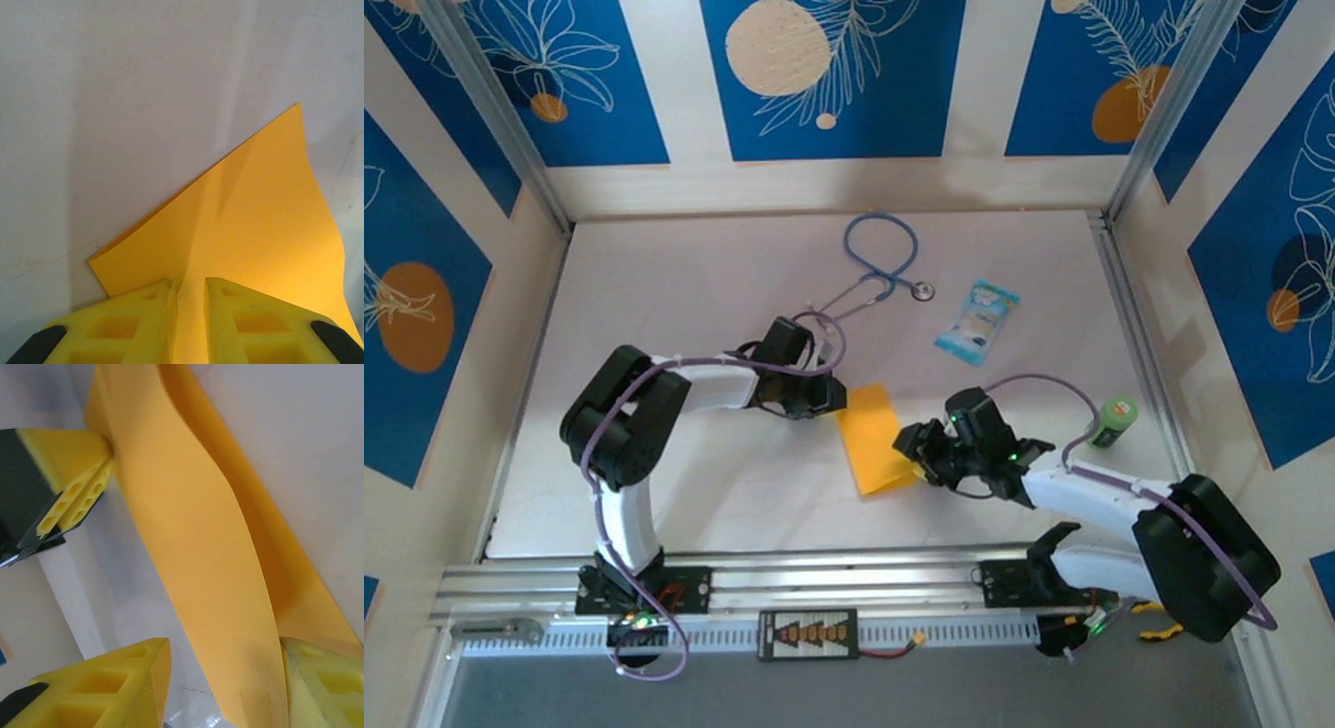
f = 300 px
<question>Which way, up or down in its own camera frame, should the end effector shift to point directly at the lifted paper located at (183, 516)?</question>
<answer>Up</answer>
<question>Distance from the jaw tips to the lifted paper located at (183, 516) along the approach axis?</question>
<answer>2.3 inches</answer>
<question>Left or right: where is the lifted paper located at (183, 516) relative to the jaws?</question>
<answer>Left</answer>
